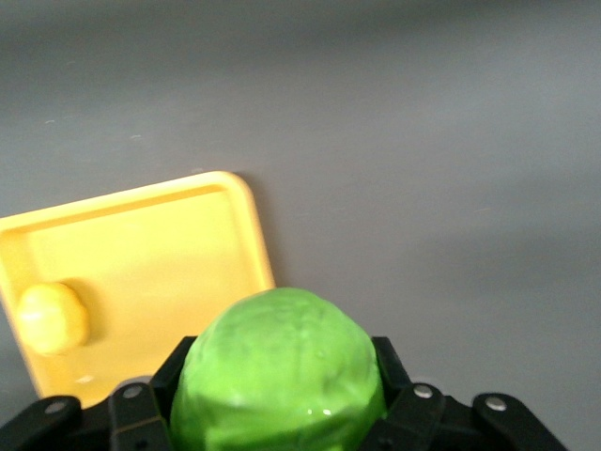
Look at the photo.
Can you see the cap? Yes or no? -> No
How far from the camera would you say the tray near column 141, row 254 is? Don't use digits. -> Forty-five centimetres
